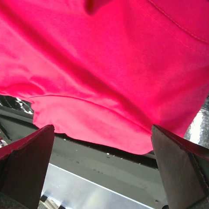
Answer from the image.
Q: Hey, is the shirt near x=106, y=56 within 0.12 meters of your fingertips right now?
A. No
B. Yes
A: B
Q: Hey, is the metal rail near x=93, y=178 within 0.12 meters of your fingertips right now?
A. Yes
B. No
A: B
